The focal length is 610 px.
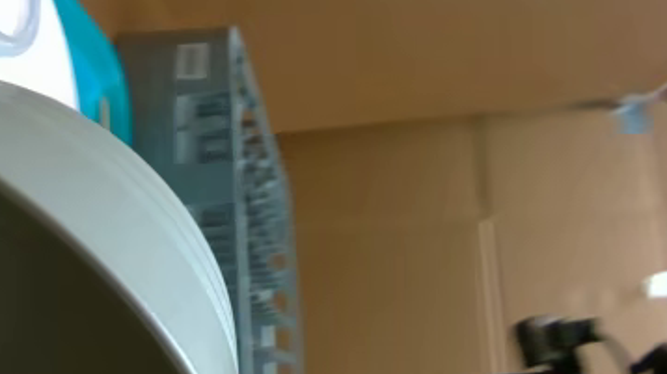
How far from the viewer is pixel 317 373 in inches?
43.88

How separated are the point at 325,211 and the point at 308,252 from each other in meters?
0.086

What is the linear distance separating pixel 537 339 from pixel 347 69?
529 millimetres

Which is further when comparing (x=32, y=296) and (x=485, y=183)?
(x=485, y=183)

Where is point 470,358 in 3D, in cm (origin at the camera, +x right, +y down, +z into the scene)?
(24.8, 31.8, 114.6)

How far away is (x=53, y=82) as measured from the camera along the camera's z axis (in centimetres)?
33.2

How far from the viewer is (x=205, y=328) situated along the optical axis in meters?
0.079

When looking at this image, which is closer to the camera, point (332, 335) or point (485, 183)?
point (332, 335)

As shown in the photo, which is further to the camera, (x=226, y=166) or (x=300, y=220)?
(x=300, y=220)

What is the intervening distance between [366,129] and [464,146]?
192 mm

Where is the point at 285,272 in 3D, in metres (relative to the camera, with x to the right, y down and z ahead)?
(-0.073, 0.130, 0.911)

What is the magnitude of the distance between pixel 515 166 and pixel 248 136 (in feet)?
2.187

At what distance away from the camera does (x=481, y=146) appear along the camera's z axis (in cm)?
123.5

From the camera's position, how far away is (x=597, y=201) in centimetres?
123.0

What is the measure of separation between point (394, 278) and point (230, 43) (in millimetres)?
748

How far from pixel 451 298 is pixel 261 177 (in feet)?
1.643

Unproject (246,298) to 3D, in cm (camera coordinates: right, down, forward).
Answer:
(-6.7, 8.6, 45.6)

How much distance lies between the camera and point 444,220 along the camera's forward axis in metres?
1.198

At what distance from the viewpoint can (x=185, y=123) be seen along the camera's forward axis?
485 mm

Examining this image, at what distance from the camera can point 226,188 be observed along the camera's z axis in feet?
1.544

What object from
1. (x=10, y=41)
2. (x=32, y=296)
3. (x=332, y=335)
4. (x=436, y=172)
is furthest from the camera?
(x=436, y=172)

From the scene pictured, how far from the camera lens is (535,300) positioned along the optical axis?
3.869 feet

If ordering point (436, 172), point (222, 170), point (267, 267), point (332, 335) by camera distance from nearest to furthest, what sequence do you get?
point (222, 170)
point (267, 267)
point (332, 335)
point (436, 172)
